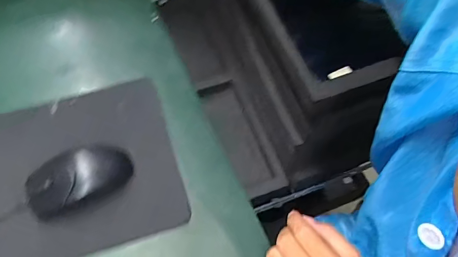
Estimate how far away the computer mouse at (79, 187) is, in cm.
44.1
